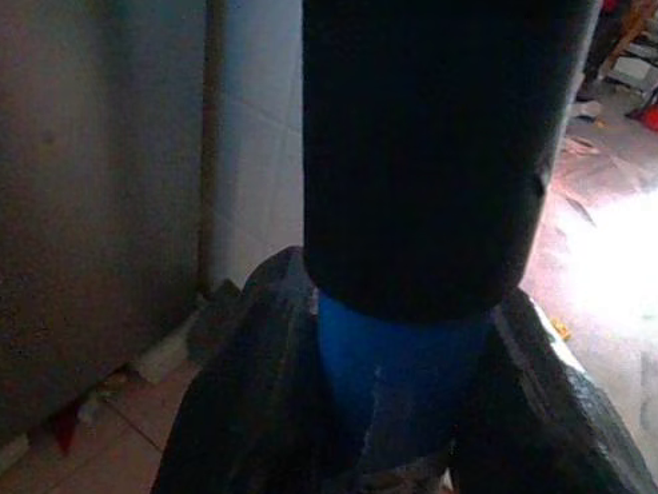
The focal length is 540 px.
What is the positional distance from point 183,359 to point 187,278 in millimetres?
173

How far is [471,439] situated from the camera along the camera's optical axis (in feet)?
0.228

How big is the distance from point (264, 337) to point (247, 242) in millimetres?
969

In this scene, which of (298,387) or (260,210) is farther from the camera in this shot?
(260,210)

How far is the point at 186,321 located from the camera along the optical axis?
104.3cm

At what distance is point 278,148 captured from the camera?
34.87 inches

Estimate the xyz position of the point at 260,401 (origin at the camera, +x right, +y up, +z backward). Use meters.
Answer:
(-0.007, -0.016, -0.059)

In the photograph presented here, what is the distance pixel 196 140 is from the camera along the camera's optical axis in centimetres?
83.3

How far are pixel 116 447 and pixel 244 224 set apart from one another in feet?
1.426

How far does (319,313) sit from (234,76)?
0.875 meters

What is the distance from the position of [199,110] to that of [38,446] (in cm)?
59.8

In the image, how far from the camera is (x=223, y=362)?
64 millimetres

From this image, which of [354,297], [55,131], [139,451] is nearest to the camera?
[354,297]

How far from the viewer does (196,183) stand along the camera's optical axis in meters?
0.879

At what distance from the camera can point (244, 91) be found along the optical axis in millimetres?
880

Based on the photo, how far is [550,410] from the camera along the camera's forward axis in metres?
0.060

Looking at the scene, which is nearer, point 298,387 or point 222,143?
point 298,387

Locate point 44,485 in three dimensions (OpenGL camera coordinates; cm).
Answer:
(-43.8, -36.7, -84.3)

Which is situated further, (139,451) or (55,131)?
(139,451)

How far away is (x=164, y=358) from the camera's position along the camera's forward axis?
1007 mm

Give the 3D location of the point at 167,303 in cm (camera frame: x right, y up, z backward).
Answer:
(-28.4, -9.9, -96.4)

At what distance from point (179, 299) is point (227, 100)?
1.193 feet

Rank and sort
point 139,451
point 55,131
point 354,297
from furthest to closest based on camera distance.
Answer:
point 139,451 > point 55,131 > point 354,297
